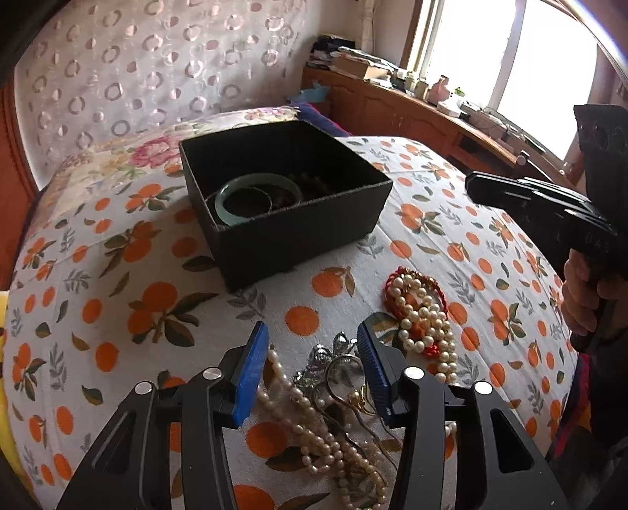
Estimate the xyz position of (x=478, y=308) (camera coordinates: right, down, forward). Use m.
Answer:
(0.144, 0.036, 0.173)

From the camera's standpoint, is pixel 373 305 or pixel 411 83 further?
pixel 411 83

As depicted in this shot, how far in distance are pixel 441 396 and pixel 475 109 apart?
1767 millimetres

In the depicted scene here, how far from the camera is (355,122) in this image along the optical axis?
1.501m

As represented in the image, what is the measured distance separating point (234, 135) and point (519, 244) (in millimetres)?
389

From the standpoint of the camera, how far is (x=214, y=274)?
0.513ft

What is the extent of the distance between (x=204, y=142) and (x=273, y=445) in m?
0.225

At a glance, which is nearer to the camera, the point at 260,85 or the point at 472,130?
the point at 472,130

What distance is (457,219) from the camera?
0.821ft

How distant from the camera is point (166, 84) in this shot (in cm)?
114.0

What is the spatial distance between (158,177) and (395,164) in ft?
0.999

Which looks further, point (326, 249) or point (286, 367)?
point (326, 249)

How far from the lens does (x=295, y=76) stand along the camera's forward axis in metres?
1.639

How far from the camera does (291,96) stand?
1.583 m

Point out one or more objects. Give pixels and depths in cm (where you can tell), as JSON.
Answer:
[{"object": "black box", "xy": [298, 235], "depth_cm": 14.4}, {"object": "green jade bangle", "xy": [257, 196]}, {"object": "pearl strand", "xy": [310, 428]}, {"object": "orange-print cloth", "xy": [118, 275], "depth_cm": 14.0}]

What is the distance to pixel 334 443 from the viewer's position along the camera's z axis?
0.331 ft

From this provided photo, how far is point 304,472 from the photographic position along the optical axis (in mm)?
91

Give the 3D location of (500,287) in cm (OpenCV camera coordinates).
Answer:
(19.3, 2.1, 19.4)
